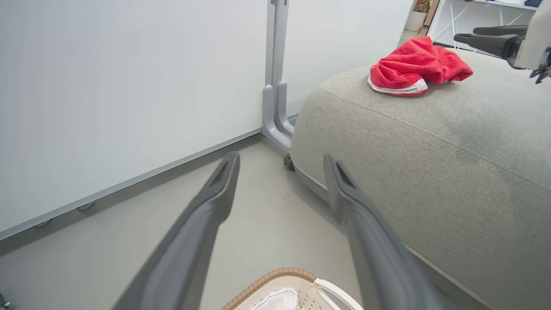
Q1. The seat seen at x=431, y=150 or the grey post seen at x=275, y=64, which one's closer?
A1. The seat is the nearer one.

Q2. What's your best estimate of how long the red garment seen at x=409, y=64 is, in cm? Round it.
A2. That's around 19 cm.

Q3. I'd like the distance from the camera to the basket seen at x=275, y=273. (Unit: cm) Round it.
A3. It's about 31 cm away.

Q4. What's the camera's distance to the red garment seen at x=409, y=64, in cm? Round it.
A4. Around 38 cm.

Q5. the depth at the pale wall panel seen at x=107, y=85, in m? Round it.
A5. Close to 0.41 m.

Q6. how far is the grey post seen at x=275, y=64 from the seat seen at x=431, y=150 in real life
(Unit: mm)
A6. The distance is about 513 mm.

